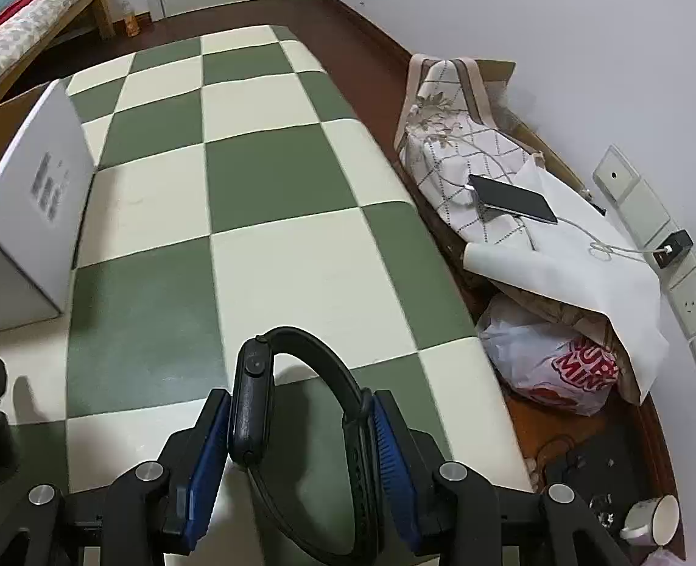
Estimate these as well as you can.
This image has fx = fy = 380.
front-most of the patterned bag @ column 461, row 158, the black smartwatch @ column 254, row 407	black smartwatch
the phone @ column 513, row 197 distance from lens (cm)	54
the spot at pixel column 347, row 61 compared to the plastic bag @ column 547, row 365, nearer	plastic bag @ column 547, row 365
depth reading for the spot at pixel column 458, row 297 (cm)	16
range to the spot at pixel column 164, row 240 (cm)	16
